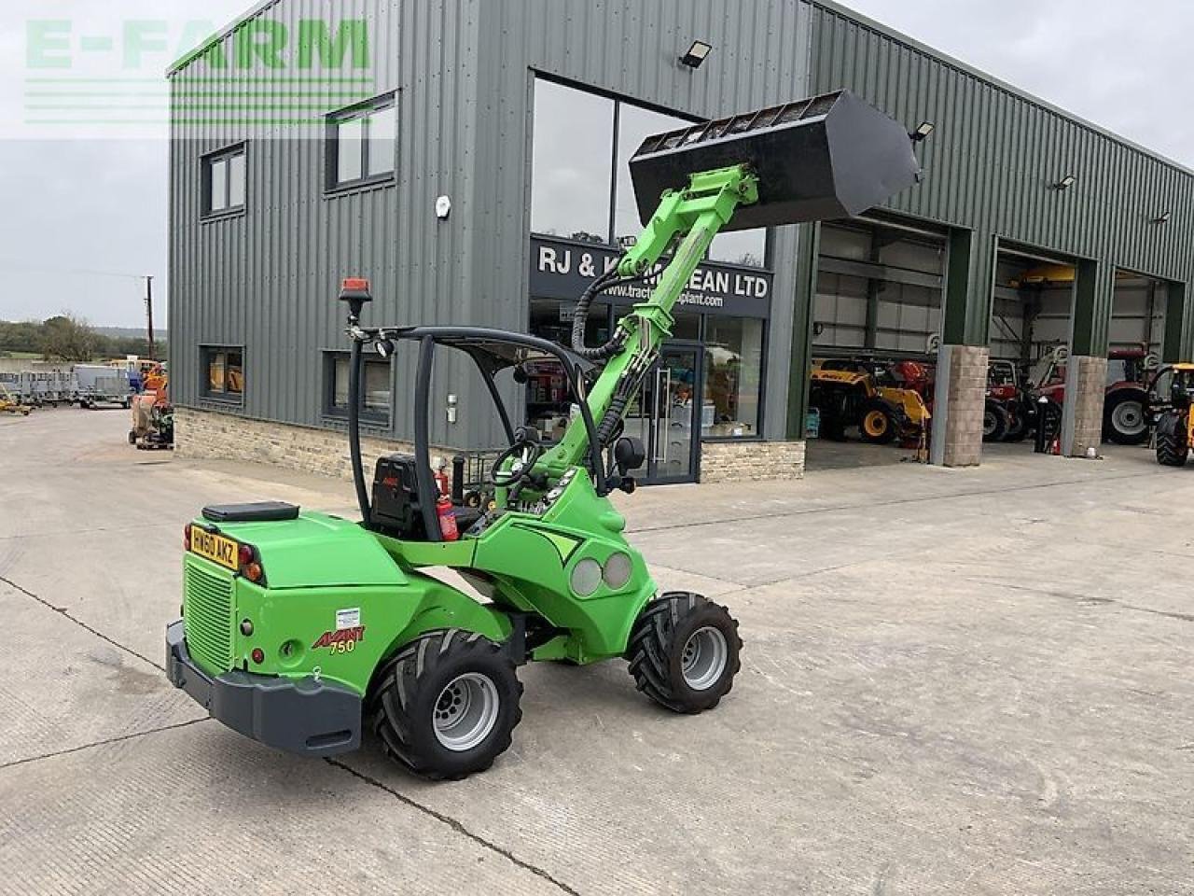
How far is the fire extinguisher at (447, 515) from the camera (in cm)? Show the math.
Edges: (442, 495), (452, 541)
Real size ≈ 21.1 cm
Apparent size = √((452 - 442)² + (541 - 495)²) = 47 px
Focal length ≈ 960 px
Distance = focal length × real size / apparent size = 960 × 21.1 / 47 = 431.0 cm
